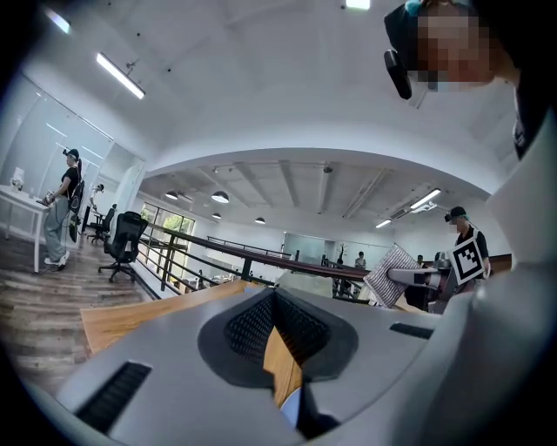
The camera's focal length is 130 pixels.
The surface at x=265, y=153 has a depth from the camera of 1.5 m.
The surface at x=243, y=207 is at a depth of 6.9 m.
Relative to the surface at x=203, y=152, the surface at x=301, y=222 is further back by 4.3 m.
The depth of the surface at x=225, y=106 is 2.0 m.
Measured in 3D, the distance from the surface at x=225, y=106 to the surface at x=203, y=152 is 1.3 m.
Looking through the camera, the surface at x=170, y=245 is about 1.5 m away.
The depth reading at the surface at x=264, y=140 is 1.5 m.
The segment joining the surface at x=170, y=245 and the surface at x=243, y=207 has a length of 5.4 m.
